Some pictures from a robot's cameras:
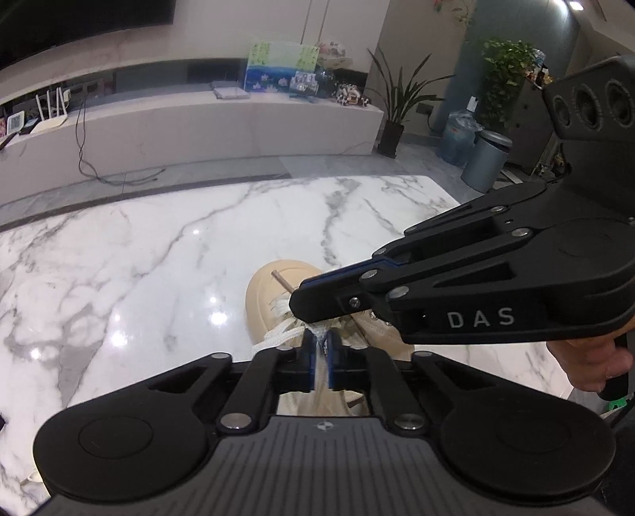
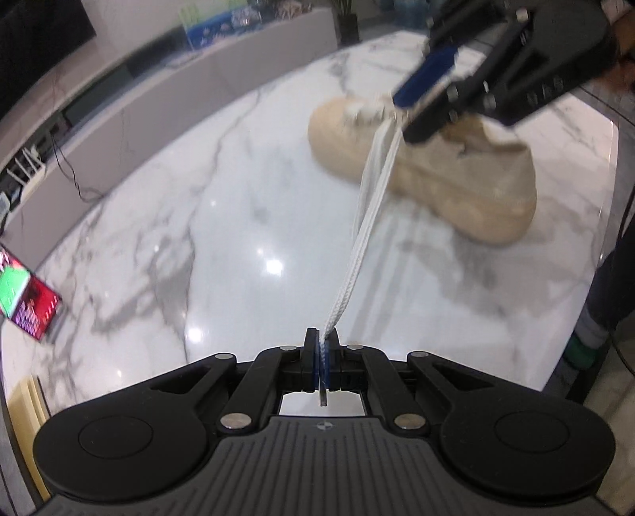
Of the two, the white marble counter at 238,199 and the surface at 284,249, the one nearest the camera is the surface at 284,249.
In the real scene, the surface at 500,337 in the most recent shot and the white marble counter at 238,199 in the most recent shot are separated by 1 foot, point to point.
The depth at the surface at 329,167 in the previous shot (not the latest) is 5 feet.
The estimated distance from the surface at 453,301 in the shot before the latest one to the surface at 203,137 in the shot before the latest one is 5 feet.
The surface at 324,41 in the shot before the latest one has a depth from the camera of 4 feet.
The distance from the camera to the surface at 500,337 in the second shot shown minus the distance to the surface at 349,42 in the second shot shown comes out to -4 feet.
